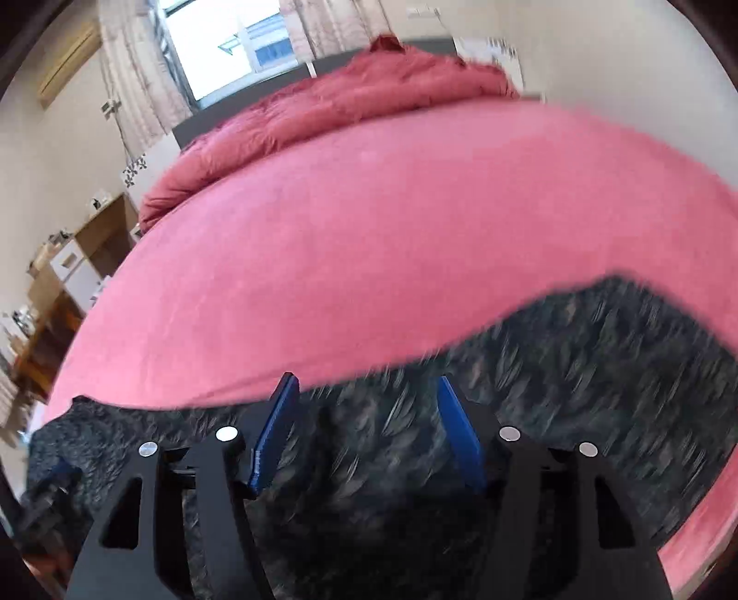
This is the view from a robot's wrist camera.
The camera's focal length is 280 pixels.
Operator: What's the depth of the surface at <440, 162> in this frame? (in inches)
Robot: 13.8 in
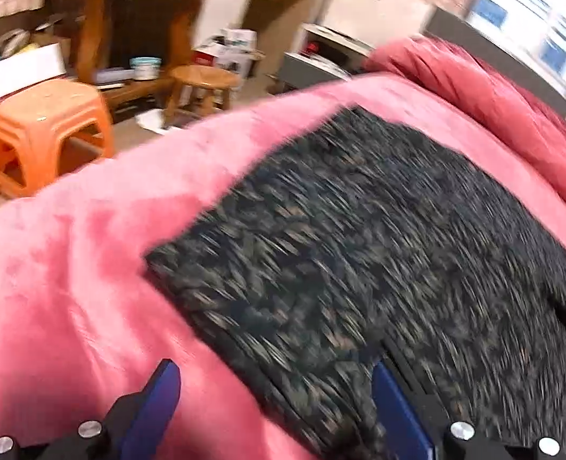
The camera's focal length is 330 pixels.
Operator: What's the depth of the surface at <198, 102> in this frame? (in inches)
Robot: 44.3 in
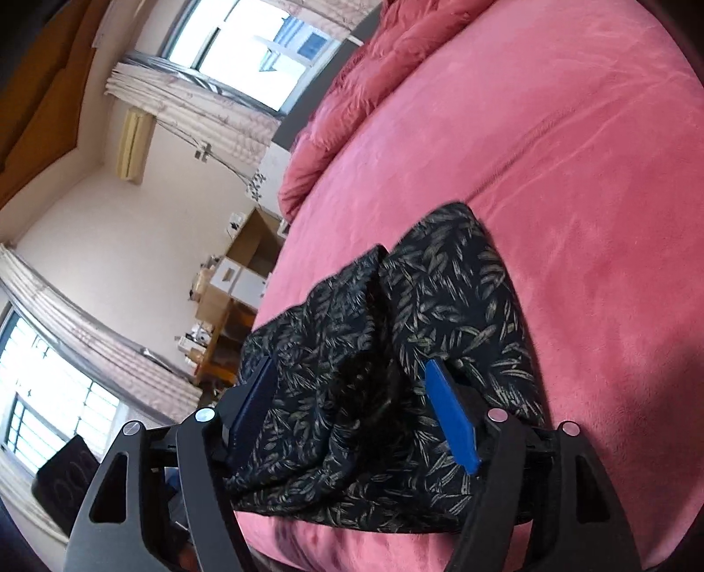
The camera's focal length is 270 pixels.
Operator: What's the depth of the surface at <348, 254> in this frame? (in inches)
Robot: 13.9 in
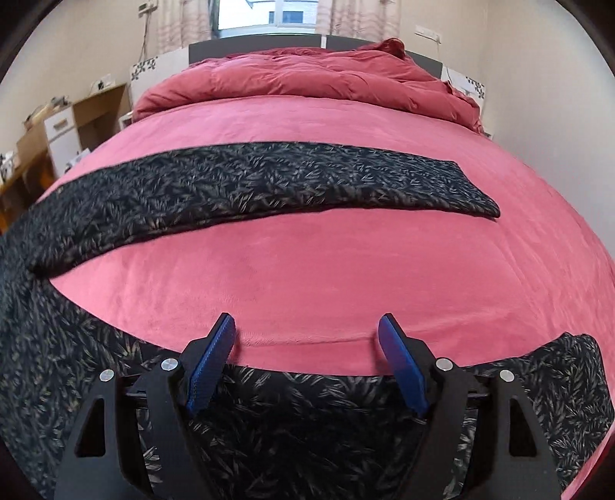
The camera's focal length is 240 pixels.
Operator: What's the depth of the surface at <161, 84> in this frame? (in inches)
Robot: 27.7 in
